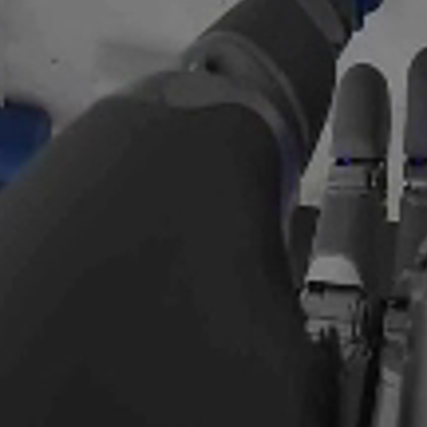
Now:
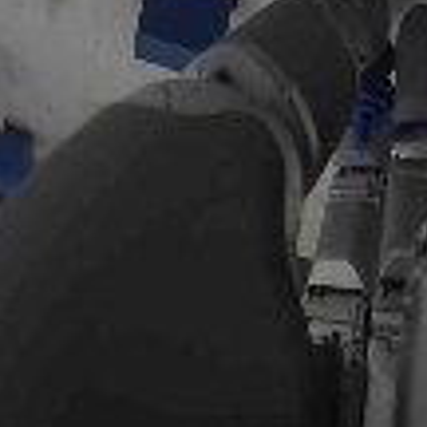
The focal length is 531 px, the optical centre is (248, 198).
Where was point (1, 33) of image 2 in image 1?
out of view
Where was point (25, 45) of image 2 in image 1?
out of view
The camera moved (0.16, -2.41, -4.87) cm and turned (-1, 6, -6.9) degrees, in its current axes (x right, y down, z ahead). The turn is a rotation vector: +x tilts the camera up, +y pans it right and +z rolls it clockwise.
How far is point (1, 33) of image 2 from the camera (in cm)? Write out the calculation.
In image 1: out of view, so can't triangulate
Depth by eye ≈ 18.7 cm
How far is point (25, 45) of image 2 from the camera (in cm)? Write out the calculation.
In image 1: out of view, so can't triangulate
Depth by eye ≈ 19.3 cm
